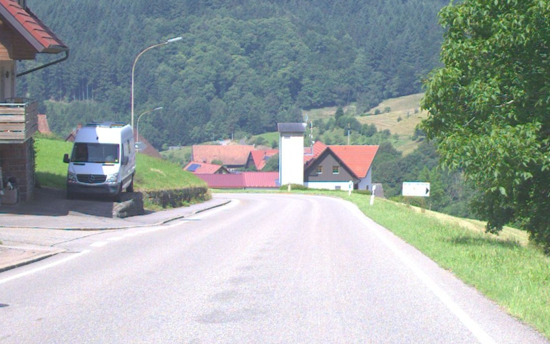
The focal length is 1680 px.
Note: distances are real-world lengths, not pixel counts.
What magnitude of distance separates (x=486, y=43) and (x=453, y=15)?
876 mm

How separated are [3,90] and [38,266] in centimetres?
2597

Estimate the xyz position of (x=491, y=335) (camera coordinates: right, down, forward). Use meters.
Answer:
(2.03, 1.52, 15.71)

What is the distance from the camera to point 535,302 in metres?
18.5

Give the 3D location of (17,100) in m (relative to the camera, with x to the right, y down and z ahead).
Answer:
(-7.86, -2.15, 51.73)

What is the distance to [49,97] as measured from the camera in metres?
58.8

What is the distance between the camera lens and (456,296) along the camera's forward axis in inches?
815

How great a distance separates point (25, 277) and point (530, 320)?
9.66 meters

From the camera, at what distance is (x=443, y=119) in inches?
1309

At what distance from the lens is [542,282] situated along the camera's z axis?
21.0 m

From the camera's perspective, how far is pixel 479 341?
49.8 feet

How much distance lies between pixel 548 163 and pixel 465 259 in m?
9.65

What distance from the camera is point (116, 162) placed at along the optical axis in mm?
61224

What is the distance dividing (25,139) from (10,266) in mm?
25656

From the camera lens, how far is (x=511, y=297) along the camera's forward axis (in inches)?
782

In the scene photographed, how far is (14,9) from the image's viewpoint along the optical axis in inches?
2036

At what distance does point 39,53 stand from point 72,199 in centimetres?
533

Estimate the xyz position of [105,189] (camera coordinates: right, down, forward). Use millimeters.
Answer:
(-6075, 631, 60611)
